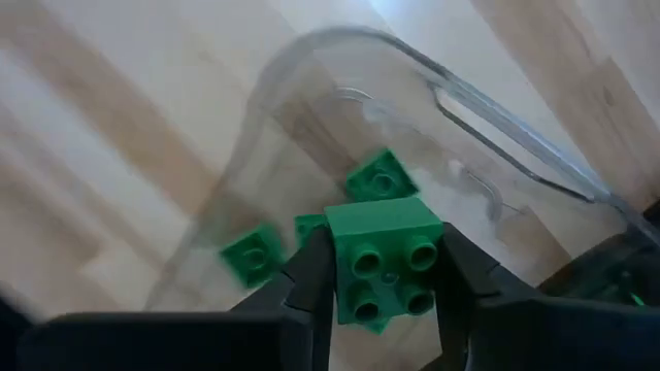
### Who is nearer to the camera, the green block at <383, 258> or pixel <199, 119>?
green block at <383, 258>

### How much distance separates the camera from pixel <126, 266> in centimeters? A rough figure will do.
25

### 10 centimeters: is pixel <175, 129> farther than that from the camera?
Yes.

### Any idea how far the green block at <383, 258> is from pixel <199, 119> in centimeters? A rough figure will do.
17

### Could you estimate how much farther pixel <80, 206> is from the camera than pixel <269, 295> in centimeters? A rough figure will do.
17

